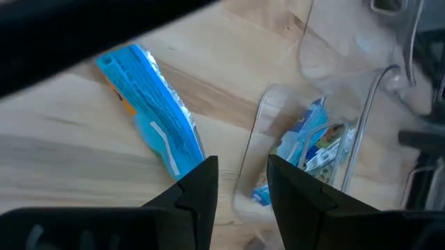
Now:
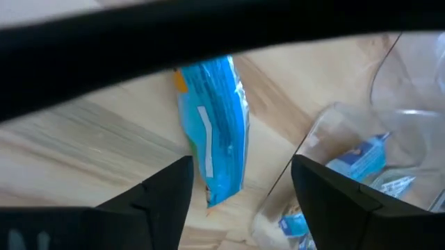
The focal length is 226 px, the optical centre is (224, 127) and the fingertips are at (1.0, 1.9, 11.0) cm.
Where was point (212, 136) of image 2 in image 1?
[169, 142]
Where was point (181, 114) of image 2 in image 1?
[140, 132]
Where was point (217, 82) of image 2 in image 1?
[156, 100]
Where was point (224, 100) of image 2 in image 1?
[166, 111]
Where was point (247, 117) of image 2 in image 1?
[190, 119]
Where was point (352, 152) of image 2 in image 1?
[299, 121]
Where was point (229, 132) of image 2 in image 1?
[179, 134]
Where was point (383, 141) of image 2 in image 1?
[322, 104]
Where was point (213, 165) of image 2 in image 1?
[177, 165]
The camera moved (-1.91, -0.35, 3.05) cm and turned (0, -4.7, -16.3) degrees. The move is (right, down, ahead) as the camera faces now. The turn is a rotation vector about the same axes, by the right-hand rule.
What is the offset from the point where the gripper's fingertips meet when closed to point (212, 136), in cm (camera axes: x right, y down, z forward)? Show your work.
Same point in image 1: (169, 142)
Lens distortion: small
Corrected for the turn = (169, 142) rotated by (0, 4.7, 16.3) degrees = (186, 129)
Disparity in x = 186 - 212 = -26 px
Pixels from centre = 186 - 224 = -38 px
Depth = (focal length * move right - pixels from centre * move ahead) / disparity = (226 * (-1.91) - (-38) * 3.05) / (-26) = (-431.66 - (-115.9)) / (-26) = -315.76 / (-26) = 12.1 cm
Right of the camera = (x - centre x) * depth / focal length = (212 - 224) * 12.1 / 226 = -0.6 cm
Down from the camera = (y - centre y) * depth / focal length = (136 - 127) * 12.1 / 226 = 0.5 cm
Offset = (right, down, depth) - fingertips = (-0.6, 0.5, 12.1) - (1.0, 1.9, 11.0) = (-1.6, -1.4, 1.1) cm
Between the fingers? no
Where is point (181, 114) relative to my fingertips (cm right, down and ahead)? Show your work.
Same point in image 1: (140, 132)
Lens distortion: small
Corrected for the turn = (140, 132) rotated by (0, 4.7, 16.3) degrees = (162, 111)
Disparity in x = 162 - 181 = -19 px
Pixels from centre = 162 - 224 = -62 px
Depth = (focal length * move right - pixels from centre * move ahead) / disparity = (226 * (-1.91) - (-62) * 3.05) / (-19) = (-431.66 - (-189.1)) / (-19) = -242.56 / (-19) = 12.8 cm
Right of the camera = (x - centre x) * depth / focal length = (181 - 224) * 12.8 / 226 = -2.4 cm
Down from the camera = (y - centre y) * depth / focal length = (114 - 127) * 12.8 / 226 = -0.7 cm
Offset = (right, down, depth) - fingertips = (-2.4, -0.7, 12.8) - (1.0, 1.9, 11.0) = (-3.4, -2.6, 1.8) cm
Between the fingers? no
